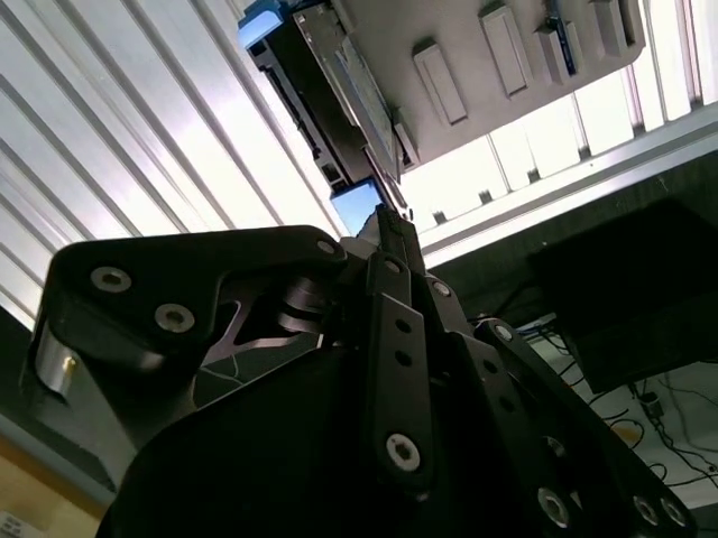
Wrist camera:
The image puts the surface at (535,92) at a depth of thirty centimetres.
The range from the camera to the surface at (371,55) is twenty-nine centimetres.
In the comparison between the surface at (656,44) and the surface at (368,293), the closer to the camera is the surface at (368,293).
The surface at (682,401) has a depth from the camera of one hundred forty-one centimetres.
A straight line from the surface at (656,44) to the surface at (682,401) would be one hundred fifty-one centimetres long.
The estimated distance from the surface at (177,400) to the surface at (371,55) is twenty-eight centimetres.
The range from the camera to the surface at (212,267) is nine centimetres.
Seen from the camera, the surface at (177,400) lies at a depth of seven centimetres.
